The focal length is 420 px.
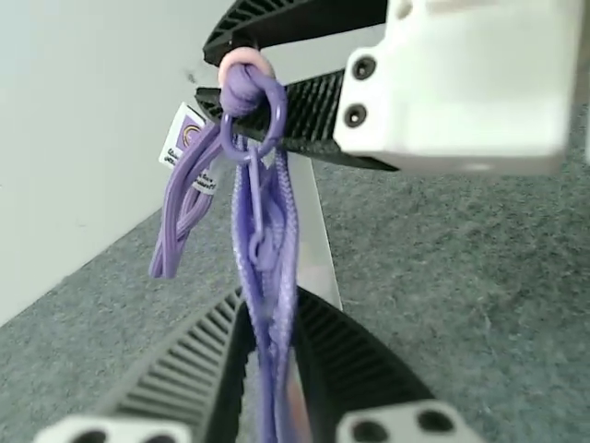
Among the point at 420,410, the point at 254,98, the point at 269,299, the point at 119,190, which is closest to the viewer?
the point at 420,410

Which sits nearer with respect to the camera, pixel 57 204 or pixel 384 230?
pixel 384 230

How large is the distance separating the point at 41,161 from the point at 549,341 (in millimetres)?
461

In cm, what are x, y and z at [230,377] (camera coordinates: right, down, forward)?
(-1.3, 3.6, 9.4)

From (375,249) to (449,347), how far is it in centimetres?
8.3

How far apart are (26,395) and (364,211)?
0.919ft

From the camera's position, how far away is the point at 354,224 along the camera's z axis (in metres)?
0.33

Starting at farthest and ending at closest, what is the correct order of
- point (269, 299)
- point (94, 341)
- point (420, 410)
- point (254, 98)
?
point (94, 341)
point (254, 98)
point (269, 299)
point (420, 410)

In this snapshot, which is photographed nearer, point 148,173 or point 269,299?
point 269,299

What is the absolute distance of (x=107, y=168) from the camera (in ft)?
1.42

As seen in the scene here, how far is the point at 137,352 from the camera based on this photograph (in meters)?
0.30

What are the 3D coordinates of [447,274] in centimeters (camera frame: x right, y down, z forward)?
(10.9, 3.8, 28.8)

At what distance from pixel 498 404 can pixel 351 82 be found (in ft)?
0.69

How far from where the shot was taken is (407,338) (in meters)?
0.27

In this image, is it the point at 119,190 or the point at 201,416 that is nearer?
the point at 201,416

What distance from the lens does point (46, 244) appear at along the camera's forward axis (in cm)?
38.3

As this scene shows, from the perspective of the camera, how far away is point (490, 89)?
0.09 metres

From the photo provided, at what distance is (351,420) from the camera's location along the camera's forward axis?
2.99 inches

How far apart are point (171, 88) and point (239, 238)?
39.6 cm

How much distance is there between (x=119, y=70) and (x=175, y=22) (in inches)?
3.00

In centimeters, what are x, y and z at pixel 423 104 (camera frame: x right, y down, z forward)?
(3.2, -2.7, 9.9)

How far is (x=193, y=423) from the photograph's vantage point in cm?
7.7

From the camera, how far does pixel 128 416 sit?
7.8cm
